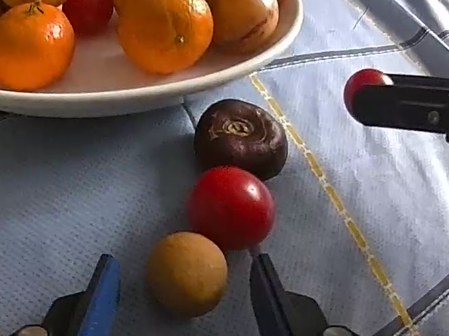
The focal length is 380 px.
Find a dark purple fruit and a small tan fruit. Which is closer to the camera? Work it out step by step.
Dark purple fruit: at (240, 137), depth: about 15.6 cm
Small tan fruit: at (185, 273), depth: about 11.6 cm
Comparison: 11.6 < 15.6
Closer to the camera: small tan fruit
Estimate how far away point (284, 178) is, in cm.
17.2
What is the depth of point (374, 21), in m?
0.291
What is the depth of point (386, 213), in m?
0.167
